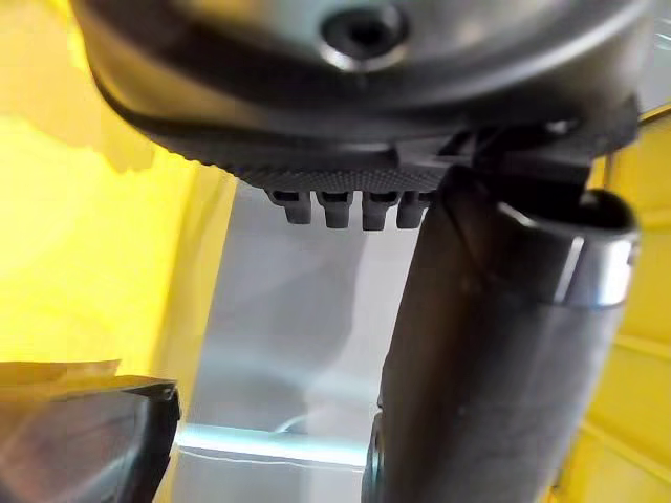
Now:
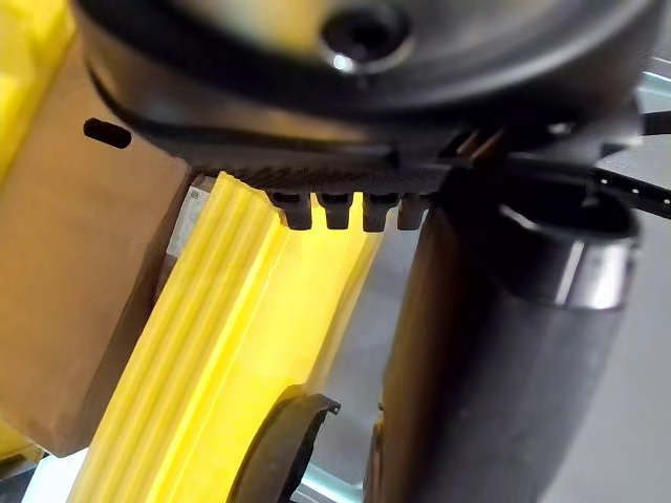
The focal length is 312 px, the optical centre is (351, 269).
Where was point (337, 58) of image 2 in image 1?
moved
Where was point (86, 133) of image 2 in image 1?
out of view
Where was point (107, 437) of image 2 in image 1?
out of view
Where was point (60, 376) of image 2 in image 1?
out of view
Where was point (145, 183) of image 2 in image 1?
out of view
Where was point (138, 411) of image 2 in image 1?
out of view
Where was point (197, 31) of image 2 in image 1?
on the gripper
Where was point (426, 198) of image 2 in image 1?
on the gripper
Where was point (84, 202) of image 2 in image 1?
out of view
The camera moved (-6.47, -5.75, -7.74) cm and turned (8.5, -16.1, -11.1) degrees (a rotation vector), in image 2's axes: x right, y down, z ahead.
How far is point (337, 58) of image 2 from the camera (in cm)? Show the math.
In image 1: it moved, so can't triangulate
Estimated depth ≈ 4.2 cm
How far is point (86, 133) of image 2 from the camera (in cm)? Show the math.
In image 1: out of view, so can't triangulate
Estimated depth ≈ 45.3 cm
